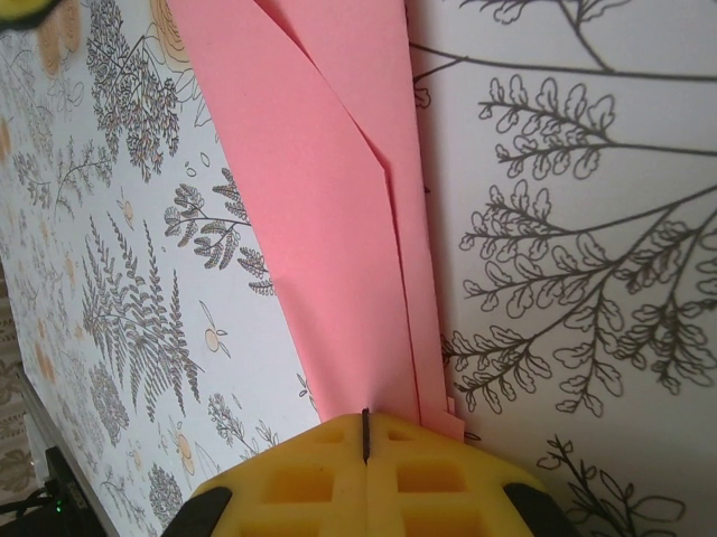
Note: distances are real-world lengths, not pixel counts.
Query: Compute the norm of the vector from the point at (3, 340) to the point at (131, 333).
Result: 0.547 meters.
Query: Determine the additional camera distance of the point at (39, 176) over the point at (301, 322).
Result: 0.179 meters.
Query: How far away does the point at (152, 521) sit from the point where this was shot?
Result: 0.239 meters.
